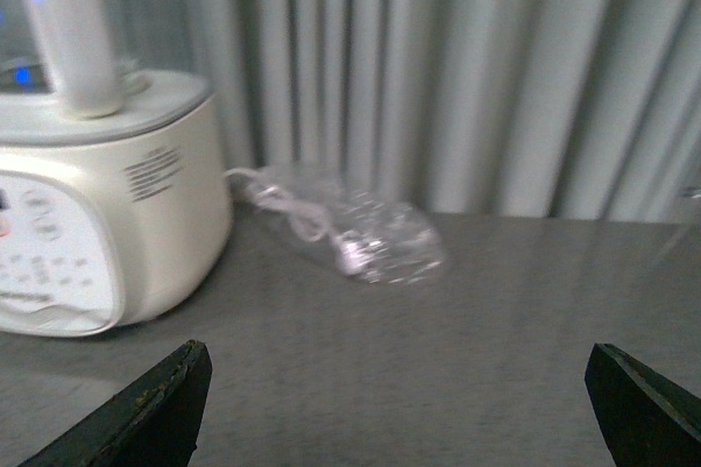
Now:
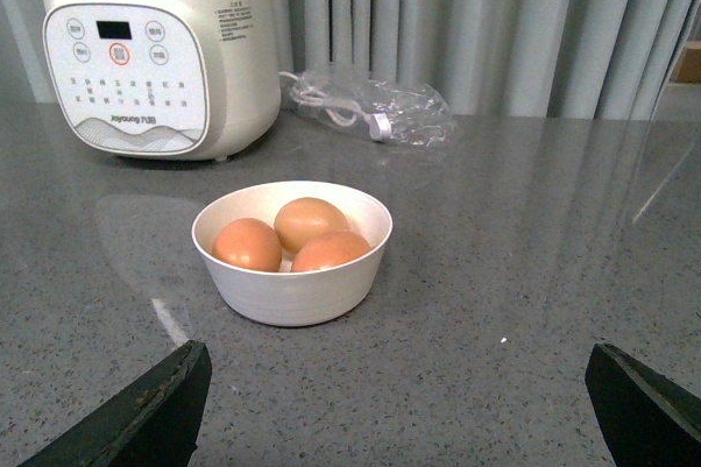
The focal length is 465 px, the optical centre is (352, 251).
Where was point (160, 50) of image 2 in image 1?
[47, 223]
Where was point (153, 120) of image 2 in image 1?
[47, 299]
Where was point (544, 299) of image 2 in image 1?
out of view
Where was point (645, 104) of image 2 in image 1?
[661, 202]
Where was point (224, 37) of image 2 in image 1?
[138, 197]
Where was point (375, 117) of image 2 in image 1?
[347, 245]
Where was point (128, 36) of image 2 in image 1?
[3, 206]
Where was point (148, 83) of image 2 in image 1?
[35, 259]
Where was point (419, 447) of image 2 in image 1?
out of view
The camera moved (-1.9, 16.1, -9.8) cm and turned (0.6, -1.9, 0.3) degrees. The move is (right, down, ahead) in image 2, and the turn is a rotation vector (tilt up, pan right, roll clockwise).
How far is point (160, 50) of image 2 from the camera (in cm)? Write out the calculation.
In image 1: (47, 223)
Lens distortion: small
Corrected for the turn = (47, 223) rotated by (-0.6, 1.9, -0.3) degrees = (69, 230)
Disparity in y = 230 − 50 = 180 px
Pixels from centre = 230 − 251 = -21 px
Depth = (focal length × move down − pixels from centre × move ahead) / disparity = (465 × 16.1 − (-21) × (-9.8)) / 180 = (7486.5 − 205.8) / 180 = 7280.7 / 180 = 40.4 cm
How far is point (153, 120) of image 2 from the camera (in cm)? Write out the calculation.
In image 1: (47, 299)
Lens distortion: small
Corrected for the turn = (47, 299) rotated by (-0.6, 1.9, -0.3) degrees = (69, 304)
Disparity in y = 304 − 120 = 184 px
Pixels from centre = 304 − 251 = 53 px
Depth = (focal length × move down − pixels from centre × move ahead) / disparity = (465 × 16.1 − 53 × (-9.8)) / 184 = (7486.5 − (-519.4)) / 184 = 8005.9 / 184 = 43.5 cm
